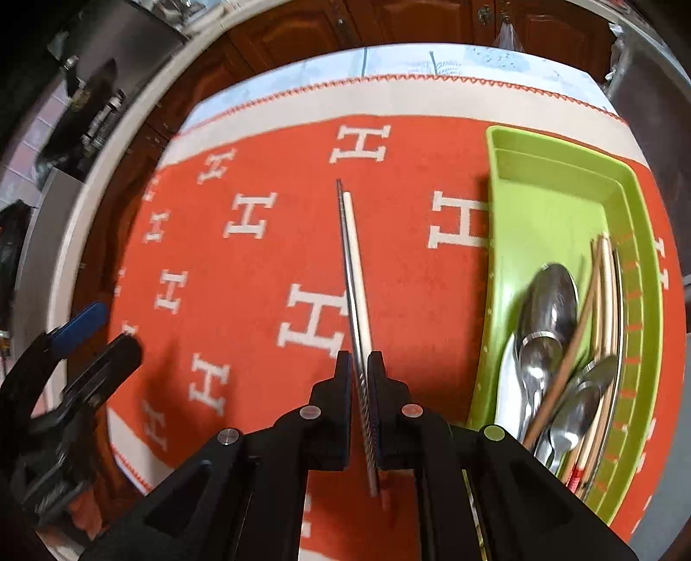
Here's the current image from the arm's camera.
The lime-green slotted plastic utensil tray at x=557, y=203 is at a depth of 14 centimeters.
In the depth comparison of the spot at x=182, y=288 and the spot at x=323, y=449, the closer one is the spot at x=323, y=449.
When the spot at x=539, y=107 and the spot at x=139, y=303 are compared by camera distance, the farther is the spot at x=139, y=303.
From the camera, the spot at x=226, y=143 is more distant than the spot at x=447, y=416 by 11 centimeters.
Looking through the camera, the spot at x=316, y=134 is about 22 centimeters away.
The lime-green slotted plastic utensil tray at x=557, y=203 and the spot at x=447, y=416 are 17 centimeters apart.
